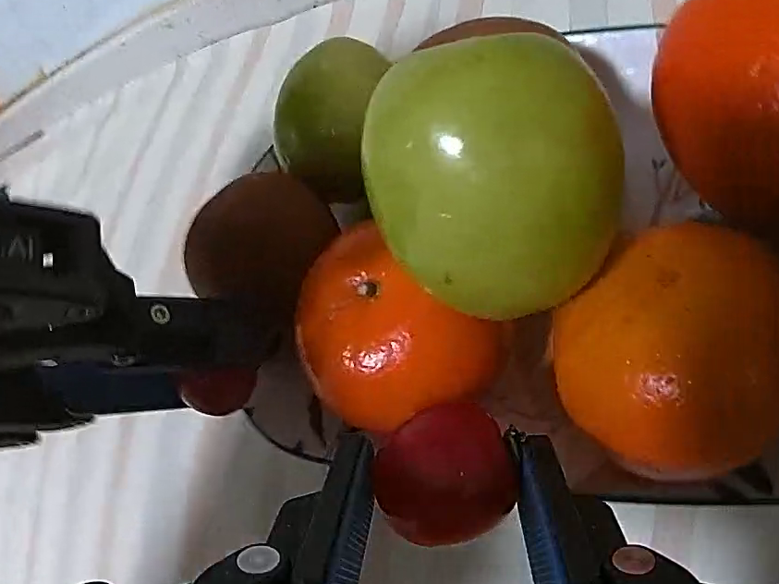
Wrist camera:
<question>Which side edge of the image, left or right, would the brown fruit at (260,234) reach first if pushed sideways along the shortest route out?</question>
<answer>left</answer>
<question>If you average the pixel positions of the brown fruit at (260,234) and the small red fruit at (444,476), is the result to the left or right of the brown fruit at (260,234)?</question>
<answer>right</answer>
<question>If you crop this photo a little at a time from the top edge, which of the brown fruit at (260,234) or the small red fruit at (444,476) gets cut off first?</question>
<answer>the brown fruit</answer>
